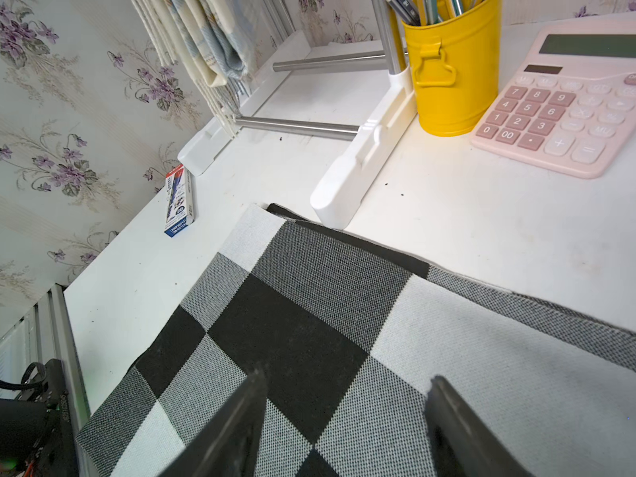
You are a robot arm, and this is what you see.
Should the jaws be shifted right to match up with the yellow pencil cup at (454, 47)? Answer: Yep.
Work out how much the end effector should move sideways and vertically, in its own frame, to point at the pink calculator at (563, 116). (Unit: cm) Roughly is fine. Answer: Right: 21 cm, up: 7 cm.
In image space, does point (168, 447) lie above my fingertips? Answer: Nope.
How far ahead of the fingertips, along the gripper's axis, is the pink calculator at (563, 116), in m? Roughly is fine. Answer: 0.21 m.
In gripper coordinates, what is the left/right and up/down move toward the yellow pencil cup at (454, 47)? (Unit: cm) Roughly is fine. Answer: Right: 10 cm, up: 12 cm.
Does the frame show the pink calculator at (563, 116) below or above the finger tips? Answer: Above.
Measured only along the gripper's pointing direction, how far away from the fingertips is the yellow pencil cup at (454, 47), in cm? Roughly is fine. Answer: 23 cm.
